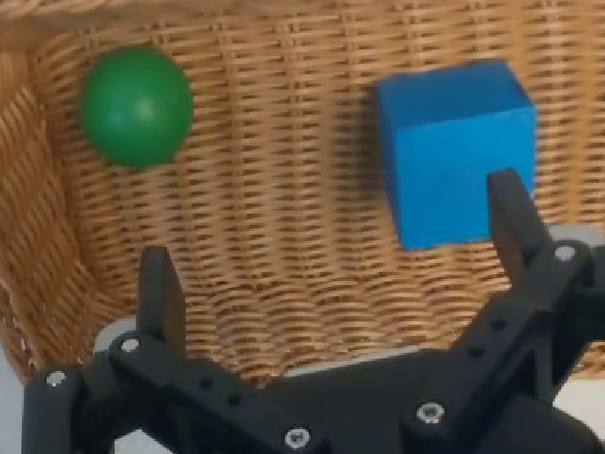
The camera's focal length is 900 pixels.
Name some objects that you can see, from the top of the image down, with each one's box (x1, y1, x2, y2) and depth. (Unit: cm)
green ball: [81, 47, 194, 167], 33.2 cm
blue cube: [376, 61, 537, 248], 32.3 cm

